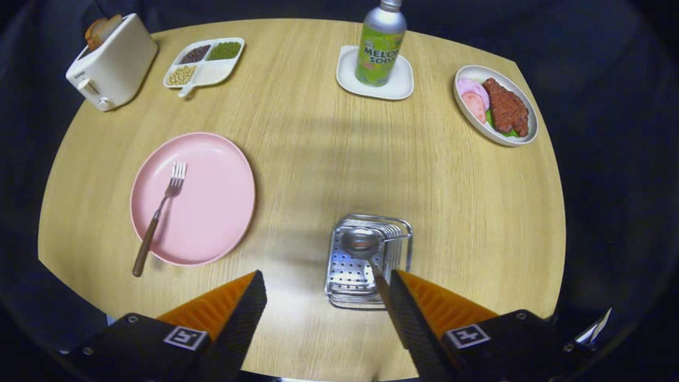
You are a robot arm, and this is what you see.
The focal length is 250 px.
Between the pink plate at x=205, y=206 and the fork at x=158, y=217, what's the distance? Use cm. 7.0 centimeters
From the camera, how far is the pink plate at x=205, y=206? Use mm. 305 millimeters
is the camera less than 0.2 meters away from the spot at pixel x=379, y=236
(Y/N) N
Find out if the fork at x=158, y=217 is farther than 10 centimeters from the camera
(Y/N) Y
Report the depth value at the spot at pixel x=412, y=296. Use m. 0.113 meters
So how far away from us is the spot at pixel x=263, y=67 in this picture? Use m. 0.389 meters
